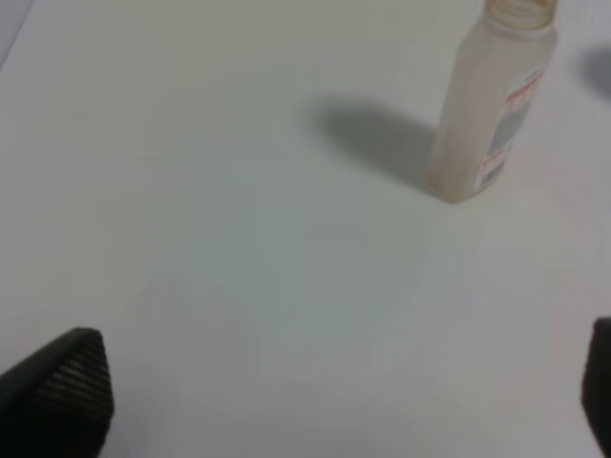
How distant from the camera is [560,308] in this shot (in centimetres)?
35.9

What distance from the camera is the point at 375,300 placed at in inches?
14.25

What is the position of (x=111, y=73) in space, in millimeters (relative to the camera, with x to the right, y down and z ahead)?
(-166, -130, 502)

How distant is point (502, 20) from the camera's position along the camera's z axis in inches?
12.24

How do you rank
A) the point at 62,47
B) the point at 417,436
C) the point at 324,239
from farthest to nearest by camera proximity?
the point at 62,47 > the point at 324,239 > the point at 417,436

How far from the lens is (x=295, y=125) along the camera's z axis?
1.526ft

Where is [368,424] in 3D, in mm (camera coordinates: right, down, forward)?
(34, 106, 312)

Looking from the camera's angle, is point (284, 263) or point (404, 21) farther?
point (404, 21)

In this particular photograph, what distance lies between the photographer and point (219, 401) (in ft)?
1.047

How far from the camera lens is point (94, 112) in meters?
0.471

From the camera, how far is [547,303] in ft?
1.186

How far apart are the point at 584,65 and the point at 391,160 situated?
0.714 feet

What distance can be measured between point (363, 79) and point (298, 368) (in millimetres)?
275

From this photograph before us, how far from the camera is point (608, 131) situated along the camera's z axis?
46.4 cm

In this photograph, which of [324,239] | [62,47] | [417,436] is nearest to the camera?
[417,436]

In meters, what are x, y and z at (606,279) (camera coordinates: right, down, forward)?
(0.193, 0.034, 0.374)

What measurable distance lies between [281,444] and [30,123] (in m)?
0.322

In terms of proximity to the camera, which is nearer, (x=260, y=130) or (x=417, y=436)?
(x=417, y=436)

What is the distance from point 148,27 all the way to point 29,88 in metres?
0.125

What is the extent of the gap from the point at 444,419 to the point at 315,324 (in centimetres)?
8.9

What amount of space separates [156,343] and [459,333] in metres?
0.179

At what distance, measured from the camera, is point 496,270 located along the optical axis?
37.7cm

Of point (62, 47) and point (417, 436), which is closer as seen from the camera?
point (417, 436)
